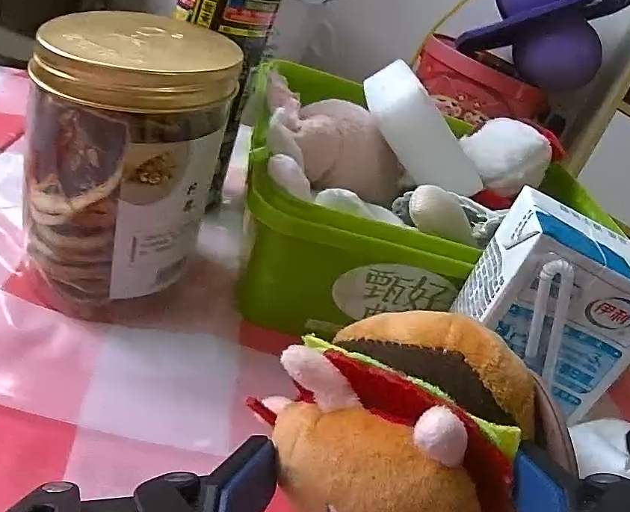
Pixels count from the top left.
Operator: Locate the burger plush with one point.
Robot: 406,454
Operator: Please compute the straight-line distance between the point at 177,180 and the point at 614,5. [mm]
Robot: It comes to 991 mm.
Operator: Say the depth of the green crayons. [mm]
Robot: I'd need a view that shows the green crayons, and this one doesn't.
